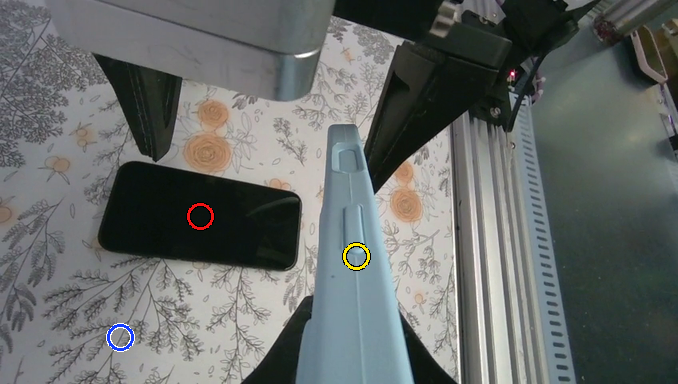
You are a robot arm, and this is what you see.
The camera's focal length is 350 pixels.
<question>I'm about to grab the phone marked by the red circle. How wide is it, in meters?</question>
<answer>0.070m.</answer>
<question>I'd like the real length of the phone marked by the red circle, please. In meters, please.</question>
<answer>0.147m.</answer>
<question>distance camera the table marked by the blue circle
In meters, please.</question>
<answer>0.233m.</answer>
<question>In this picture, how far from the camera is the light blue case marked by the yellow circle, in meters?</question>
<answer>0.068m.</answer>
